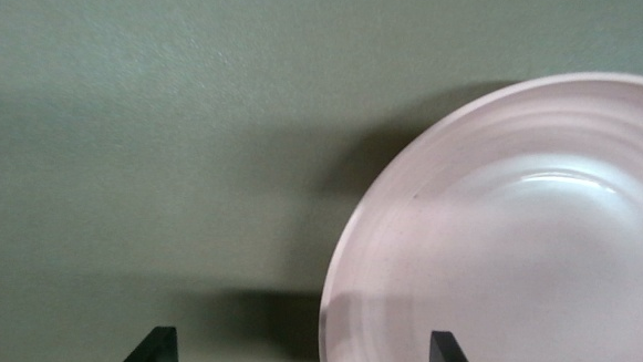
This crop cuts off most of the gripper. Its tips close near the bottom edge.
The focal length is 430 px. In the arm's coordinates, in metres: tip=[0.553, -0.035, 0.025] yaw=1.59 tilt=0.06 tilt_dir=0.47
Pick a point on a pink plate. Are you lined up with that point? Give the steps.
Pink plate: at (528, 276)
Going straight down, the gripper lands at: (306, 321)
Offset right in the picture ≈ 0.099 m
Offset up in the picture ≈ 0.019 m
Picture right, in the arm's axes = (cos(yaw), sin(yaw)) = (cos(1.59), sin(1.59)) = (-0.019, 1.000)
Picture up, in the arm's axes = (-sin(yaw), cos(yaw)) = (-1.000, -0.019)
Move = offset right · picture right + offset up · picture up = 0.099 · (-0.019, 1.000) + 0.019 · (-1.000, -0.019) = (-0.021, 0.099) m
Target = tip + move = (0.553, -0.035) + (-0.021, 0.099) = (0.532, 0.064) m
Length of the move = √((-0.021)² + 0.099²) = 0.101 m
Lined up (within 0.02 m)? 0.101 ≥ 0.02, so no
